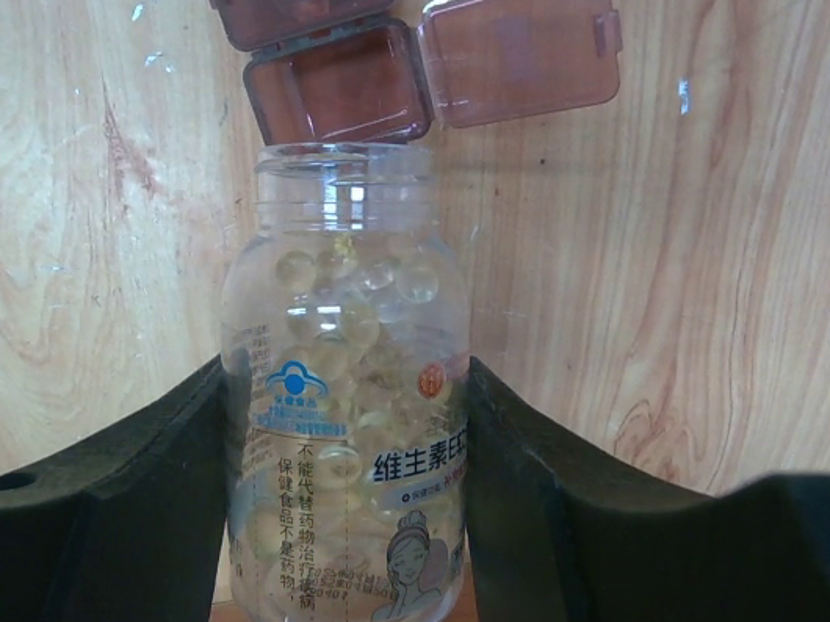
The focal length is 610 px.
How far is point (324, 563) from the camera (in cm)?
10.6
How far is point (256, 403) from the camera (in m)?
0.109
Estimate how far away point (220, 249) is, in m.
0.172
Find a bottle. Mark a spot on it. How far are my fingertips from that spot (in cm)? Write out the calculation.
Where the fingertips would meet: pixel (349, 371), depth ≈ 14.9 cm
Bottle: pixel (350, 389), depth ≈ 10.4 cm
Forward = object depth - fingertip depth = 10.4 - 14.9 = -4.5 cm
Right of the fingertips ≈ 0.2 cm
Down from the fingertips ≈ -0.3 cm
Distance = sqrt(forward^2 + right^2 + down^2) = sqrt((-4.5)^2 + 0.2^2 + (-0.3)^2) = 4.5 cm
